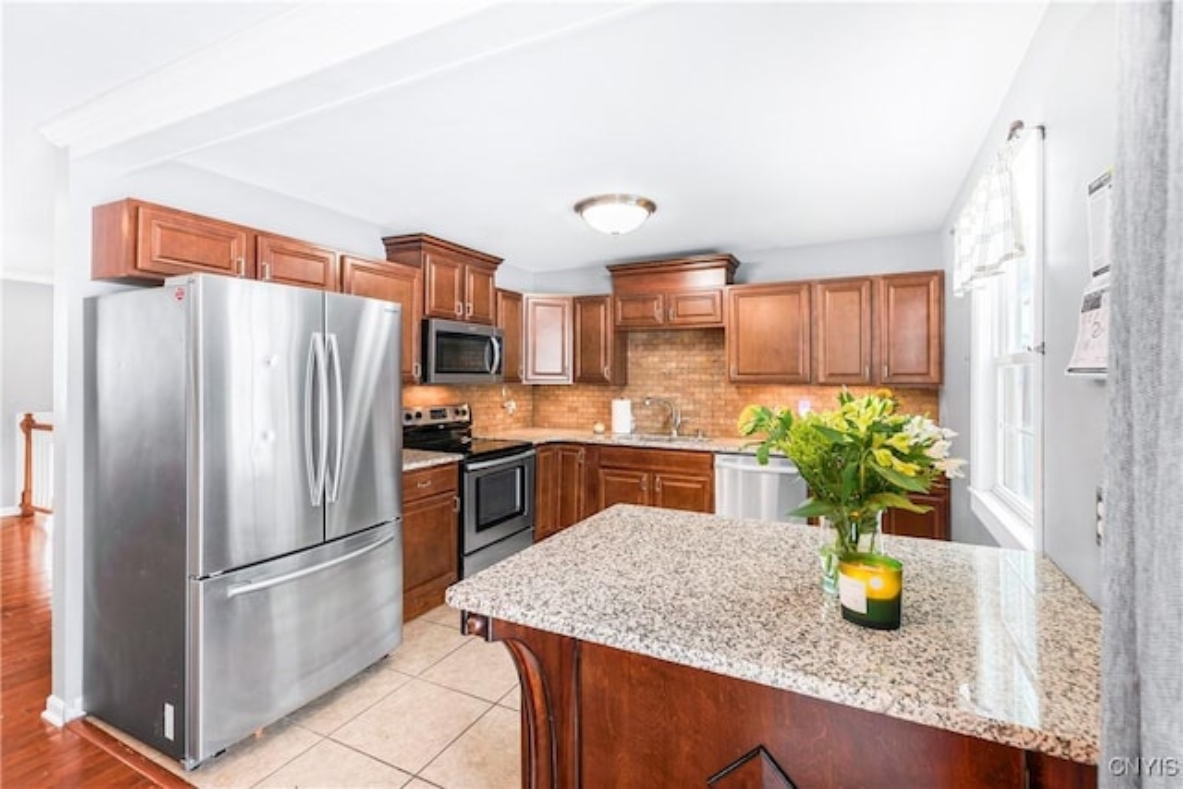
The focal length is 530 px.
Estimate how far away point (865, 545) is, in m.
1.091
